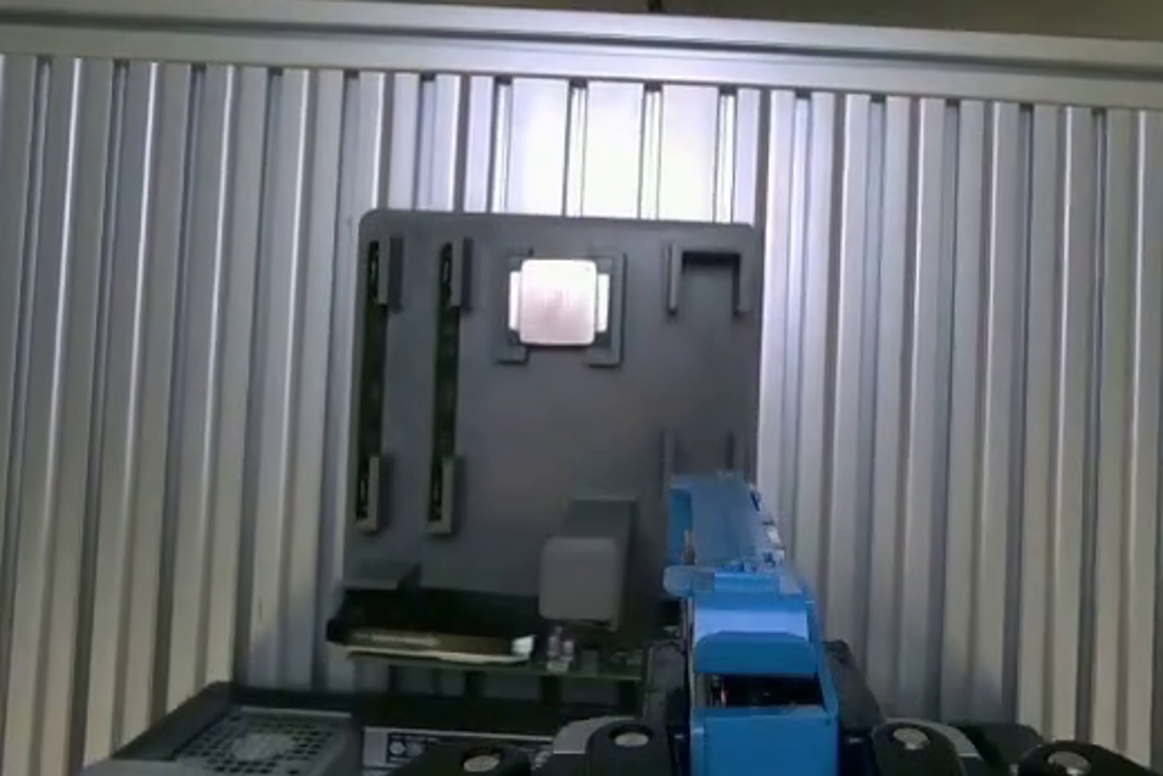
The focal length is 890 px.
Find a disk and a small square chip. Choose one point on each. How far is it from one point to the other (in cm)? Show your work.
Disk: pixel (749, 653), depth ≈ 11.4 cm
Small square chip: pixel (561, 301), depth ≈ 43.4 cm
Difference in the image plane ≈ 8.5 cm
Depth difference = 43.4 - 11.4 = 32.0 cm
Total distance = √(difference in the image plane² + depth difference²) = √(8.5² + 32.0²) = 33.1 cm
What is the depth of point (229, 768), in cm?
37.5
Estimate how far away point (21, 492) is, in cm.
44.7
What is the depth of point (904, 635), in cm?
45.2
